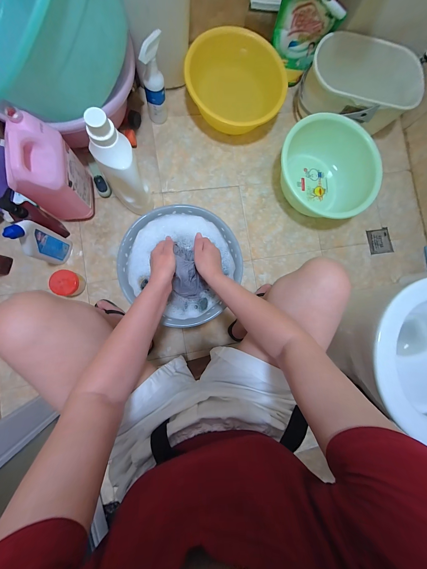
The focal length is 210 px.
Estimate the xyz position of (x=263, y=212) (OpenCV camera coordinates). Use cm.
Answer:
(18.1, -26.1, 76.3)

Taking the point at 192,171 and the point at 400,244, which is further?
the point at 400,244

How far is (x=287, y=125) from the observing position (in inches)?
29.91

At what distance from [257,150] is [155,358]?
2.640 feet

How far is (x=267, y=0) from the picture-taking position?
1.963 ft

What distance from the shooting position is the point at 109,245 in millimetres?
678

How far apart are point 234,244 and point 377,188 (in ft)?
1.767

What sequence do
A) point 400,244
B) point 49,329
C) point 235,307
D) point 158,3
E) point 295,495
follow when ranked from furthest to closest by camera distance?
point 400,244 → point 158,3 → point 235,307 → point 49,329 → point 295,495

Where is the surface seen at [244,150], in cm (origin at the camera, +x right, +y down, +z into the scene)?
(11.4, -48.7, 76.6)

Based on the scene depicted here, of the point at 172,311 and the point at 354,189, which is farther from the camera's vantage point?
the point at 354,189

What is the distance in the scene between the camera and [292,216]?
2.614 feet

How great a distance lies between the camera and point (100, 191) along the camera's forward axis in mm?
657

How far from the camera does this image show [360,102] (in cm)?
63.6

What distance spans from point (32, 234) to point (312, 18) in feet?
3.171

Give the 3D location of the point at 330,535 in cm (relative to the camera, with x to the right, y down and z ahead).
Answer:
(8.2, 17.6, 14.8)

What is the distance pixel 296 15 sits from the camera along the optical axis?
607mm

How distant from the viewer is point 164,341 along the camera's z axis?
0.674 meters

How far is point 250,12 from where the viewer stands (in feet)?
2.048

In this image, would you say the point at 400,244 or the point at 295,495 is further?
the point at 400,244

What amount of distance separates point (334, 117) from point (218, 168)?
404 mm

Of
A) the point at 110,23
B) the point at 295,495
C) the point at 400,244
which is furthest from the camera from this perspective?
the point at 400,244

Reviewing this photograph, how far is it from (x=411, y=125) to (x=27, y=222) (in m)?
1.269
